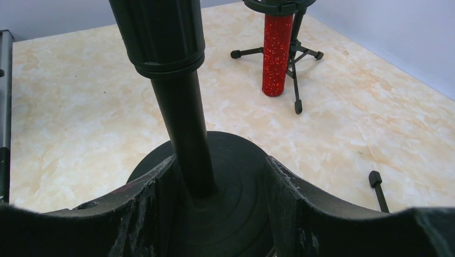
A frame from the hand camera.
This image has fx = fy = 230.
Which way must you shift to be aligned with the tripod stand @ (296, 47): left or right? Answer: Right, no doubt.
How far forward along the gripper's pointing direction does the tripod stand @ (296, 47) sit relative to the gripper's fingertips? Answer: 290mm along the approach axis.
